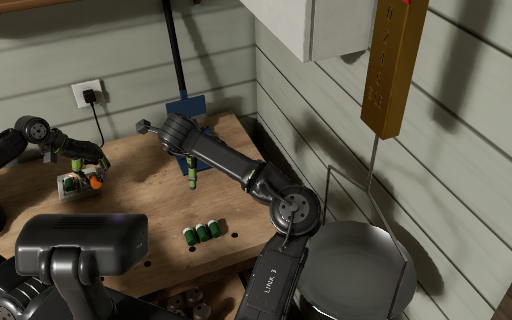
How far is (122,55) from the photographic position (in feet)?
4.666

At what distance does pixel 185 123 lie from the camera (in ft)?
2.962

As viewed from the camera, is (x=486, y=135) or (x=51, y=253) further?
(x=486, y=135)

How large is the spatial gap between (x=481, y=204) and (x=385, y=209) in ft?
1.013

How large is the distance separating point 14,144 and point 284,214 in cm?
69.5

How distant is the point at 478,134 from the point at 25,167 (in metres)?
1.340

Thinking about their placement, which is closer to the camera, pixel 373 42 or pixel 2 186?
pixel 373 42

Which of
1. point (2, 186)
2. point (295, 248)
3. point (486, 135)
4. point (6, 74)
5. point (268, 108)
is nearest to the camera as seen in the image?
point (486, 135)

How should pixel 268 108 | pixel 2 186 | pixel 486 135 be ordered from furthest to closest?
pixel 268 108 → pixel 2 186 → pixel 486 135

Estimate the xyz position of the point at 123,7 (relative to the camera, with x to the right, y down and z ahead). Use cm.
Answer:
(-38.4, -44.2, 133.6)

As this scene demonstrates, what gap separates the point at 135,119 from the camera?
1.577 metres

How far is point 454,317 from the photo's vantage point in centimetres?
92.2

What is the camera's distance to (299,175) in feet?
4.999

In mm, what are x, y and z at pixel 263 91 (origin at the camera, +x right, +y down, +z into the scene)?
(27, -243, 1635)

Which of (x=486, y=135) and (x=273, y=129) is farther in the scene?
(x=273, y=129)

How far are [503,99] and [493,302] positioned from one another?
1.202 feet

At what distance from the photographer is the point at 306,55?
905mm

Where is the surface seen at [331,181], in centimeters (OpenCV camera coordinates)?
(21.3, 6.1, 129.9)

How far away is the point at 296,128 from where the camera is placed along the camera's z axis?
1.438 metres

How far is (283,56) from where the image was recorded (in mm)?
1381

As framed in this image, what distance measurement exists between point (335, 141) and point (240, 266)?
1.532ft

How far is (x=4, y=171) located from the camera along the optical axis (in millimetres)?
1481

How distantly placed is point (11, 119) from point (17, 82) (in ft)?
0.424
